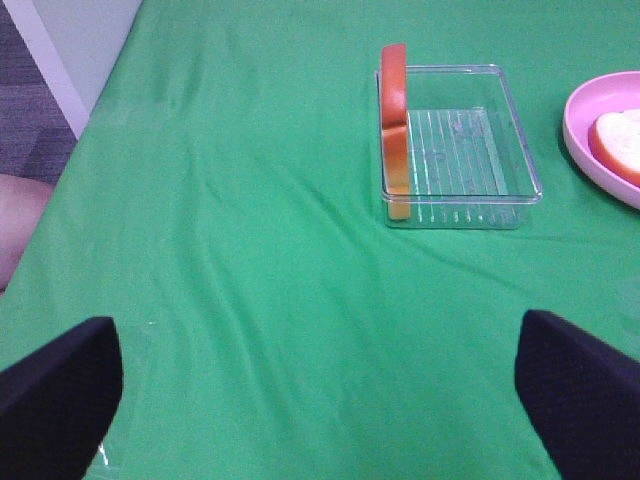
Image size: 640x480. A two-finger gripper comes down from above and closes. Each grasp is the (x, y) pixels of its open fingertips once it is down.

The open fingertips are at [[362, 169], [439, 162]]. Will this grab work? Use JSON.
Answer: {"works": false, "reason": "misses"}

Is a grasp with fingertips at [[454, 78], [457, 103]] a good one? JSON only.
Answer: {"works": true}

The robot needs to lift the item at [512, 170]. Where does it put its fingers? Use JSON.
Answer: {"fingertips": [[484, 155], [541, 161]]}

